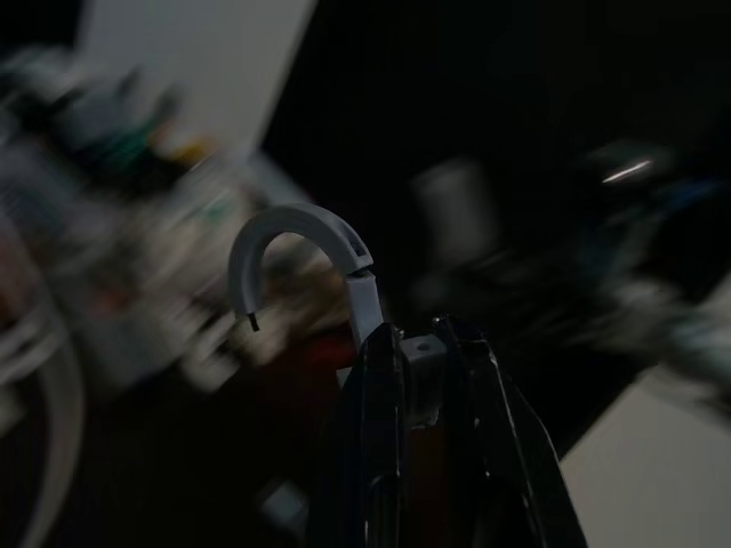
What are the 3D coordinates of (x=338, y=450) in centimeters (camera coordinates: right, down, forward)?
(-0.5, 2.7, 7.2)

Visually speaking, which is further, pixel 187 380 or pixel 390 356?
pixel 187 380

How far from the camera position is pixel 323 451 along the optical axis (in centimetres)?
7.2

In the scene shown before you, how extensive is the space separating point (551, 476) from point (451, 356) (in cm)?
3.2

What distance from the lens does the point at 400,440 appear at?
0.240 ft

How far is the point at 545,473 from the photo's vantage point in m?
0.068

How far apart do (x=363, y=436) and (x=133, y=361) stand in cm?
29.4

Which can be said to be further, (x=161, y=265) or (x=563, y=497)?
(x=161, y=265)

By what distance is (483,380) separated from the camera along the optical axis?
0.082m

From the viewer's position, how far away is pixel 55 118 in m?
0.324

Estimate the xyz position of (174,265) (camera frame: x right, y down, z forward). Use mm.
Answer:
(-147, -5, 345)

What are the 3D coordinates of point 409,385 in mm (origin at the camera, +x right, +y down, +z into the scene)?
(8, 24, 98)

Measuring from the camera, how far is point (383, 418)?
0.076 meters

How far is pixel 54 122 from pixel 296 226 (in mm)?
305

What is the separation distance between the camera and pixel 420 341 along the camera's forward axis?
0.342 feet

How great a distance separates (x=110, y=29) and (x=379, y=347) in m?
0.999

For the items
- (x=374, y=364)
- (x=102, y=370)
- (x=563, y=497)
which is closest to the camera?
(x=563, y=497)

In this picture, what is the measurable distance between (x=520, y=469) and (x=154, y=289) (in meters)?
0.320

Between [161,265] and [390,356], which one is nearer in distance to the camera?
[390,356]

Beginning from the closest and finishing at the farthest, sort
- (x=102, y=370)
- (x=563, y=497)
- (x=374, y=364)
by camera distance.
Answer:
(x=563, y=497)
(x=374, y=364)
(x=102, y=370)

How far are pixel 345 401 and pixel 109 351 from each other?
0.289m

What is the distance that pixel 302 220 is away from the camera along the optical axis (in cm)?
11.5

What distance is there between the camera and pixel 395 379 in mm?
86
